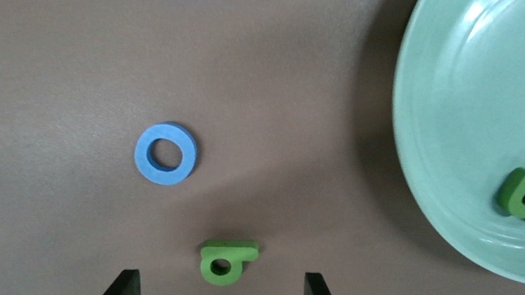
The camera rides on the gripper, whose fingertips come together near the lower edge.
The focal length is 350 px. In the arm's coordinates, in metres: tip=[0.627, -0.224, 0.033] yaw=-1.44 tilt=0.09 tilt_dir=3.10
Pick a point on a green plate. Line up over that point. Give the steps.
Green plate: at (458, 98)
Spot straight below the gripper: (225, 265)
Offset right in the picture ~ 0.122 m
Offset up in the picture ~ 0.090 m
Picture right, in the arm's axes = (cos(yaw), sin(yaw)) = (cos(-1.44), sin(-1.44)) = (0.130, -0.991)
Picture up, in the arm's axes = (-sin(yaw), cos(yaw)) = (0.991, 0.130)
Move = offset right * picture right + offset up * picture up = 0.122 * (0.130, -0.991) + 0.090 * (0.991, 0.130) = (0.105, -0.109) m
Target = tip + move = (0.627, -0.224) + (0.105, -0.109) = (0.732, -0.333) m
Length of the move = sqrt(0.105**2 + (-0.109)**2) = 0.151 m
Lined up already (within 0.02 m)? 0.151 >= 0.02, so no
